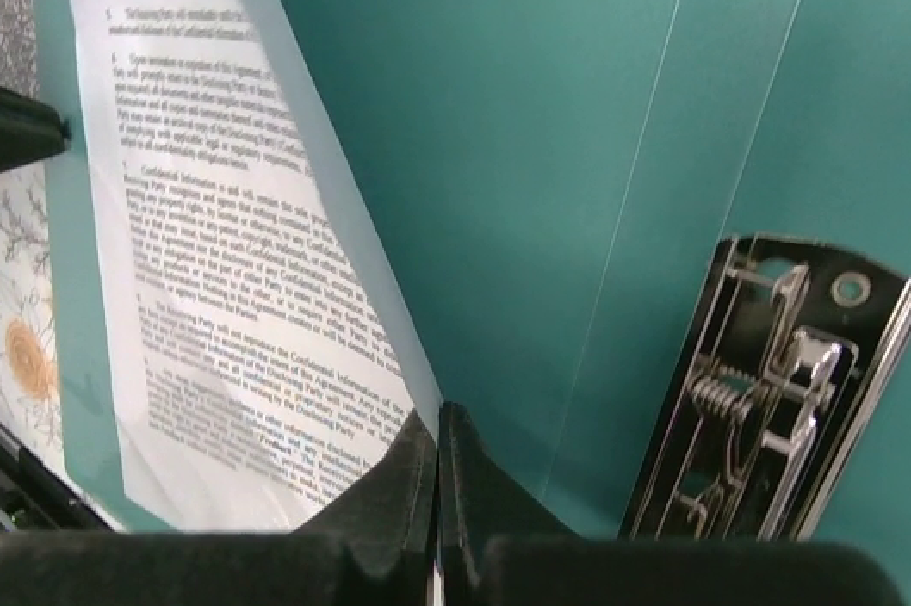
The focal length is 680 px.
If the metal clip stays put, which way does the paper located at [260, 393] go to reach it, right or left?
Right
In camera depth, does carrying the paper located at [260, 393] to the metal clip take it farther from the lens or closer to the lens?
Closer
